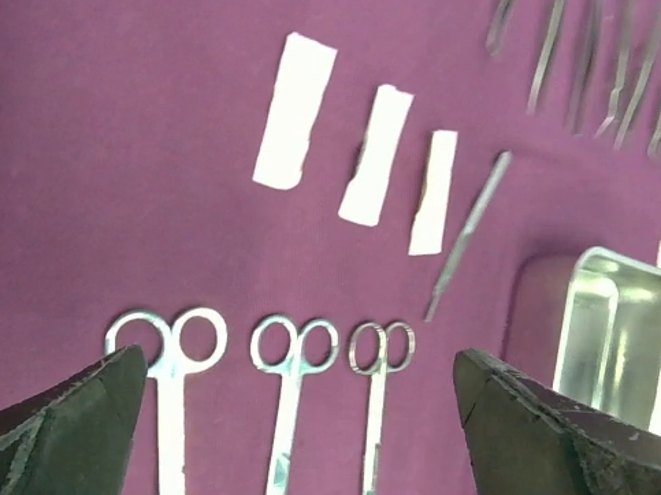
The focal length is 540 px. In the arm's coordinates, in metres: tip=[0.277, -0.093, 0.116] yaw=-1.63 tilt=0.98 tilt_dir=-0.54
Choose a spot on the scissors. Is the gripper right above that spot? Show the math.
Scissors: pixel (173, 364)
Spot straight below the gripper: (174, 330)
Error right in the picture ≈ 0.000 m
Error up in the picture ≈ -0.015 m
Picture right, in the arm's axes = (cos(yaw), sin(yaw)) = (cos(-1.63), sin(-1.63)) = (-0.059, -0.998)
Picture up, in the arm's axes = (-sin(yaw), cos(yaw)) = (0.998, -0.059)
Move = error right * picture right + error up * picture up = 0.000 * (-0.059, -0.998) + (-0.015) * (0.998, -0.059) = (-0.015, 0.001) m
New position = tip + move = (0.277, -0.093) + (-0.015, 0.001) = (0.262, -0.092) m
Length of the move = sqrt((-0.015)^2 + 0.001^2) = 0.015 m
Lined up (within 0.02 m)? 0.015 < 0.02, so yes
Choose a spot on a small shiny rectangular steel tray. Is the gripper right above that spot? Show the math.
Small shiny rectangular steel tray: pixel (593, 312)
Spot straight below the gripper: (174, 330)
Error right in the picture ≈ 0.356 m
Error up in the picture ≈ -0.010 m (as if seen from straight overhead; perspective puts the point's pixel above the landing spot)
Picture right, in the arm's axes = (cos(yaw), sin(yaw)) = (cos(-1.63), sin(-1.63)) = (-0.059, -0.998)
Picture up, in the arm's axes = (-sin(yaw), cos(yaw)) = (0.998, -0.059)
Move = error right * picture right + error up * picture up = 0.356 * (-0.059, -0.998) + (-0.010) * (0.998, -0.059) = (-0.031, -0.355) m
New position = tip + move = (0.277, -0.093) + (-0.031, -0.355) = (0.246, -0.448) m
Length of the move = sqrt((-0.031)^2 + (-0.355)^2) = 0.356 m
Lined up (within 0.02 m)? 0.356 >= 0.02, so no
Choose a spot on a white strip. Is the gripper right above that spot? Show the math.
White strip: pixel (307, 60)
Spot straight below the gripper: (174, 330)
Error right in the picture ≈ 0.064 m
Error up in the picture ≈ 0.125 m
Picture right, in the arm's axes = (cos(yaw), sin(yaw)) = (cos(-1.63), sin(-1.63)) = (-0.059, -0.998)
Picture up, in the arm's axes = (-sin(yaw), cos(yaw)) = (0.998, -0.059)
Move = error right * picture right + error up * picture up = 0.064 * (-0.059, -0.998) + 0.125 * (0.998, -0.059) = (0.121, -0.071) m
New position = tip + move = (0.277, -0.093) + (0.121, -0.071) = (0.398, -0.164) m
Length of the move = sqrt(0.121^2 + (-0.071)^2) = 0.140 m
Lined up (within 0.02 m)? 0.140 >= 0.02, so no
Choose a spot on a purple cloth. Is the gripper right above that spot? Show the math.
Purple cloth: pixel (60, 118)
Spot straight below the gripper: (174, 330)
Error right in the picture ≈ -0.045 m
Error up in the picture ≈ 0.083 m
Picture right, in the arm's axes = (cos(yaw), sin(yaw)) = (cos(-1.63), sin(-1.63)) = (-0.059, -0.998)
Picture up, in the arm's axes = (-sin(yaw), cos(yaw)) = (0.998, -0.059)
Move = error right * picture right + error up * picture up = -0.045 * (-0.059, -0.998) + 0.083 * (0.998, -0.059) = (0.085, 0.040) m
New position = tip + move = (0.277, -0.093) + (0.085, 0.040) = (0.362, -0.053) m
Length of the move = sqrt(0.085^2 + 0.040^2) = 0.094 m
Lined up (within 0.02 m)? 0.094 >= 0.02, so no
